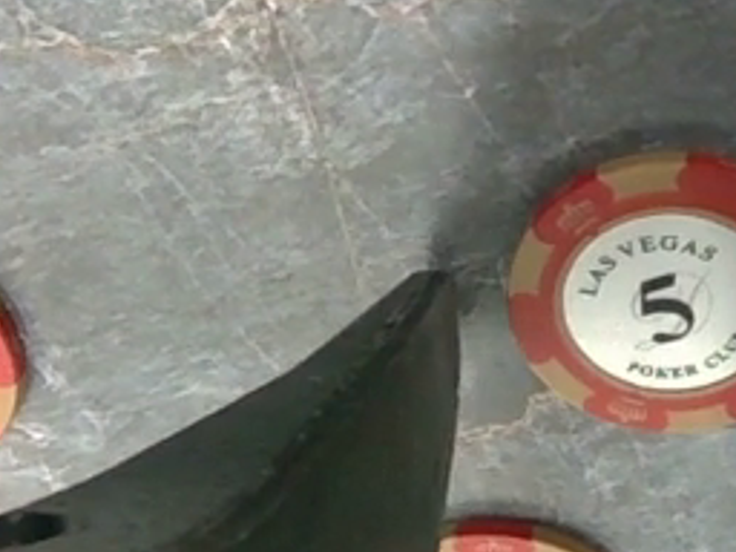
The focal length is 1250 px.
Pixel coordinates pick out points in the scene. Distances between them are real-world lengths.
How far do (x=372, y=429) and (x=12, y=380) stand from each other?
0.081m

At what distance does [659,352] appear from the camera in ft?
0.494

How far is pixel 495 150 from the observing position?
0.467 feet

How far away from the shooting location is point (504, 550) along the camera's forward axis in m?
0.175

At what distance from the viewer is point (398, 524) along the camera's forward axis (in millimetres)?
114

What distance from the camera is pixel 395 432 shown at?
113mm

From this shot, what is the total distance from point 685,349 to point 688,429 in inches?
0.51

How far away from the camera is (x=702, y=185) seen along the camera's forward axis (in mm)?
137

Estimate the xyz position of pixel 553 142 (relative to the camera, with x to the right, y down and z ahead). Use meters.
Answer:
(0.021, -0.015, 0.140)

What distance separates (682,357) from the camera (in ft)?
0.493

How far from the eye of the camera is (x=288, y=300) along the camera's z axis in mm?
161

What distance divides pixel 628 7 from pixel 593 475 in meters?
0.068

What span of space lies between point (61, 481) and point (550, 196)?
0.273 feet

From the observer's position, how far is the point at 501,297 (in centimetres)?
15.4

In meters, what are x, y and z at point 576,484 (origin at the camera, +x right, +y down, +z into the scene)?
(0.029, 0.028, 0.169)

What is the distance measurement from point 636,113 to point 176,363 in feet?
0.227

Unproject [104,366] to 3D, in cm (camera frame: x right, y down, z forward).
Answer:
(-3.2, 1.1, 17.3)

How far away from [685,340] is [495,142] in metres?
0.034

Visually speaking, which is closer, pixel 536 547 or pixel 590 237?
pixel 590 237
